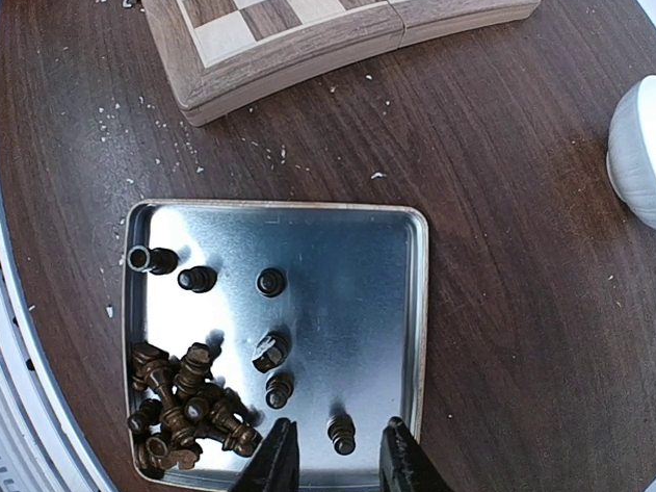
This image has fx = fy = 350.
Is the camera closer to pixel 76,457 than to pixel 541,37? yes
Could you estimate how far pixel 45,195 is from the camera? 18.6 cm
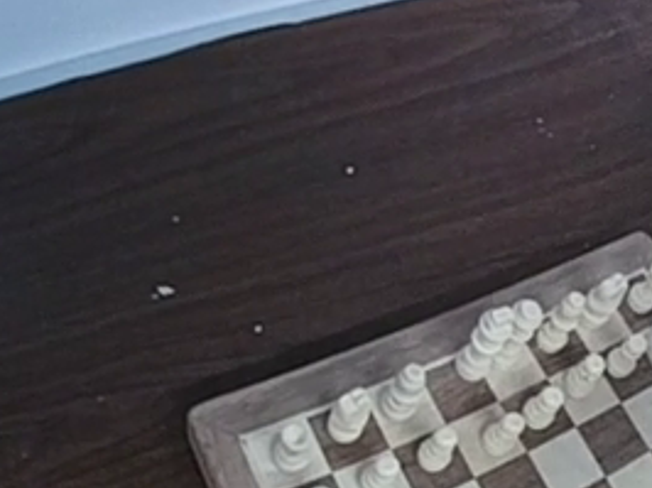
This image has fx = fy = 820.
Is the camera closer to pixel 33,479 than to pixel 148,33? yes
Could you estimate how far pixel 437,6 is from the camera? 60.8 cm
